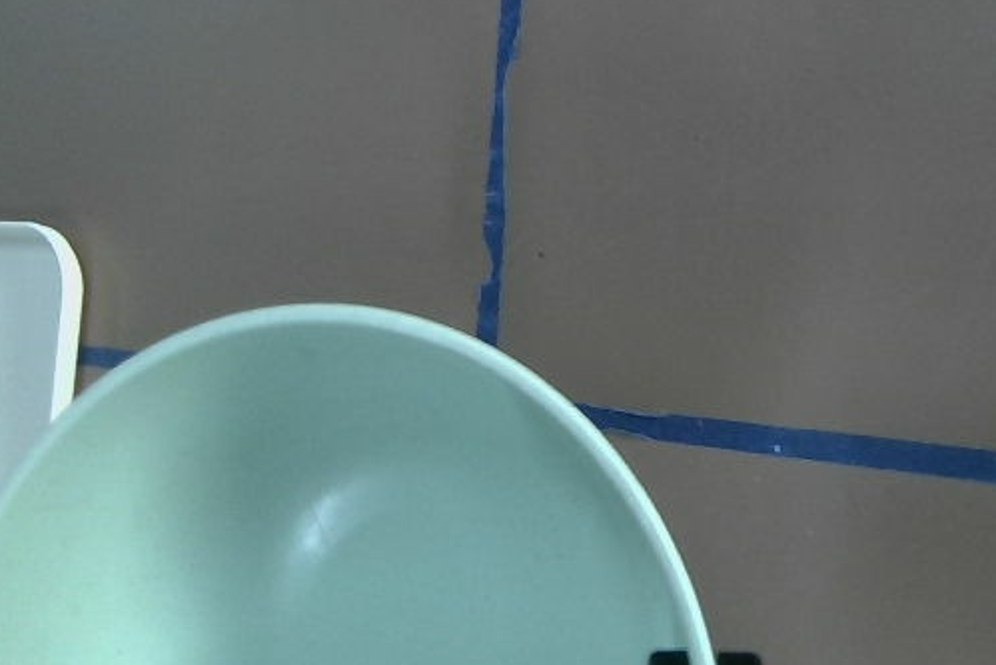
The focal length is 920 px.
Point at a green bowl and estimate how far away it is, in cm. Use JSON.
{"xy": [308, 496], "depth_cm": 19.1}
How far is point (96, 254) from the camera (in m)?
0.44
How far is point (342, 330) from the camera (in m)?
0.18
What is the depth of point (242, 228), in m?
0.41
